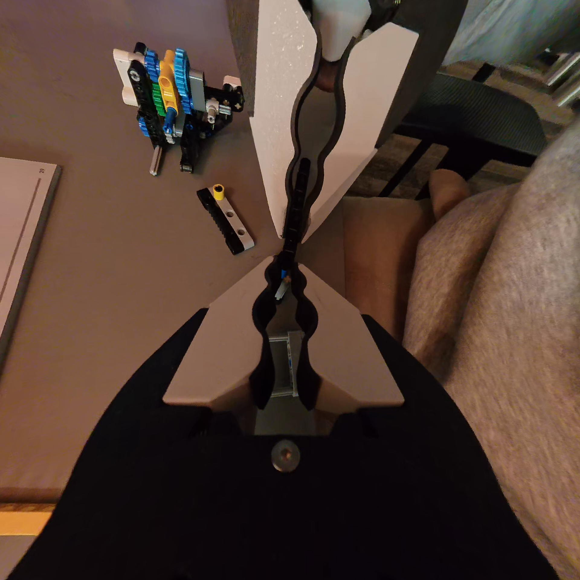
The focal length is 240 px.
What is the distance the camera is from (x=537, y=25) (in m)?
0.184

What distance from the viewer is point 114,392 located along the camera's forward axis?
0.429 ft

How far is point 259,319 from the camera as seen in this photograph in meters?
0.092

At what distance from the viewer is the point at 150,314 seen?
147 mm

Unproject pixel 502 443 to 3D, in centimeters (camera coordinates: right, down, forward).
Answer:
(10.7, 7.7, 12.3)

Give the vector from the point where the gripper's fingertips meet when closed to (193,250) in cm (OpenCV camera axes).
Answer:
(-6.6, -1.2, 1.3)

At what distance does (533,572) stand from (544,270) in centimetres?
15.5

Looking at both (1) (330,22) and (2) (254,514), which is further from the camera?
(1) (330,22)

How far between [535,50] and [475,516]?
1.107 ft

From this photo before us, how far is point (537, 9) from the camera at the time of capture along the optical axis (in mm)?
174

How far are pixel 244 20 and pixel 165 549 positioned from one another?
0.159 meters

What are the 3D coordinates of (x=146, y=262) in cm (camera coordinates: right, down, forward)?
(-9.2, -1.8, 15.6)

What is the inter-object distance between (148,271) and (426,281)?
19.5cm

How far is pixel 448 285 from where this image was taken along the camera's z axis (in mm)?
176

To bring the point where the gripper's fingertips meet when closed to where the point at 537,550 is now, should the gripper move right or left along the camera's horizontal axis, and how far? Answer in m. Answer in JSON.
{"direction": "right", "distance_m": 0.043}

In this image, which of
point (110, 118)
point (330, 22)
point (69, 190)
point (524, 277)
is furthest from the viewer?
point (110, 118)

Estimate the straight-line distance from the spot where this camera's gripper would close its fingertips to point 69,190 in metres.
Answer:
0.155

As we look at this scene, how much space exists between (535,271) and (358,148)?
0.124 m

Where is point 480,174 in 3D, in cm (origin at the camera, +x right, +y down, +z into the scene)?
(101.4, -61.7, 129.5)

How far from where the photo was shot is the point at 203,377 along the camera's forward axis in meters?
0.070

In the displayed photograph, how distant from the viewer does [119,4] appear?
0.741ft

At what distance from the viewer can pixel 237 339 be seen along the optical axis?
83 mm

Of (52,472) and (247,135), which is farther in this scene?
(247,135)

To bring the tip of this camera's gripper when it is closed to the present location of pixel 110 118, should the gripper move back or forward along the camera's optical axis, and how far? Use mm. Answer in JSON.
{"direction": "forward", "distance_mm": 32}

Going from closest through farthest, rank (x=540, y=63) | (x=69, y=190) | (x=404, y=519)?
(x=404, y=519), (x=69, y=190), (x=540, y=63)

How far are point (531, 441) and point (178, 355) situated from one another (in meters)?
0.171

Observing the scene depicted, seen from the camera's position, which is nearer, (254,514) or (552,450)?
(254,514)
